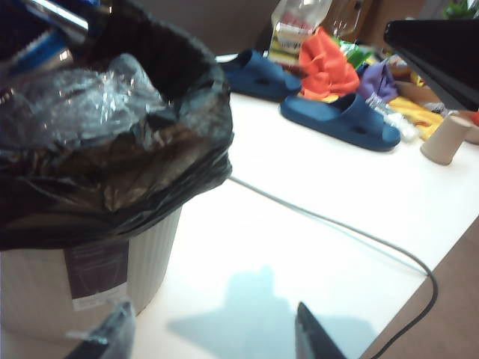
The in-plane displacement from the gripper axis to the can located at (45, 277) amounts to 13.4 cm left and 9.8 cm down.
